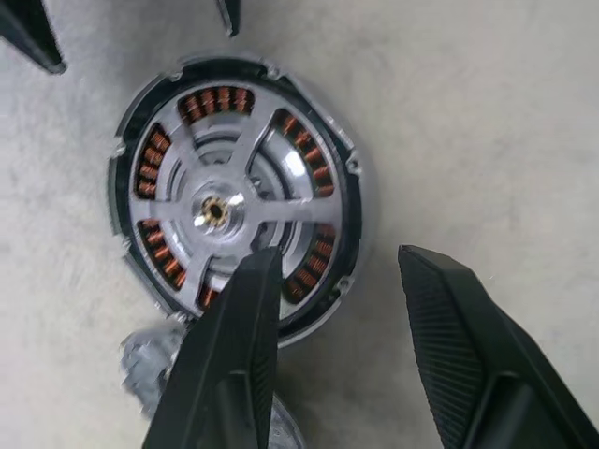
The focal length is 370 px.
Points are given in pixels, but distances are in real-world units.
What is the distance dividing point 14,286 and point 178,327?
0.106 m

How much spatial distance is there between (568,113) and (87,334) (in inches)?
8.54

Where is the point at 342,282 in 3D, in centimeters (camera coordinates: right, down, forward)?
(1.3, 1.8, 11.5)

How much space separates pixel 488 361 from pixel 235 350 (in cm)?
4.3

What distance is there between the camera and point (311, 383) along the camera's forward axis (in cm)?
14.4

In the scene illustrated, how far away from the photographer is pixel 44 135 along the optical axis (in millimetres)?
170

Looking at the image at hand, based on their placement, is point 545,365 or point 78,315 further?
point 78,315

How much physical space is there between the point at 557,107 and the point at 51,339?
0.241m

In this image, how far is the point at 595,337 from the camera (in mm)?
109

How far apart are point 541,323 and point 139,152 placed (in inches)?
5.87

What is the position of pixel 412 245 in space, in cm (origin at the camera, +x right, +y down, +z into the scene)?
(3.7, 0.6, 12.1)

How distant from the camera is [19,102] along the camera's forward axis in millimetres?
171

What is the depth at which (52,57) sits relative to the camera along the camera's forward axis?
0.105 metres

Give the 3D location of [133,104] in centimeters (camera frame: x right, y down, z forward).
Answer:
(-6.2, -4.6, 13.7)

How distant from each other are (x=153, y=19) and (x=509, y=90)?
12.9cm

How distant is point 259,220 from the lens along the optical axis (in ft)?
0.399

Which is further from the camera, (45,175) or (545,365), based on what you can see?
(45,175)

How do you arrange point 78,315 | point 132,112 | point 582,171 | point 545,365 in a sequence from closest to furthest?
point 545,365, point 582,171, point 132,112, point 78,315

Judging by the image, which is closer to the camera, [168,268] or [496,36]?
[496,36]

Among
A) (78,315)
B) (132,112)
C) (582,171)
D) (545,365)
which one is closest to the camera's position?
(545,365)

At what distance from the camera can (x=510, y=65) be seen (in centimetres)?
10.4

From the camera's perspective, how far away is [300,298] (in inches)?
4.74

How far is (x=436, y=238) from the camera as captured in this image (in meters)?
0.118
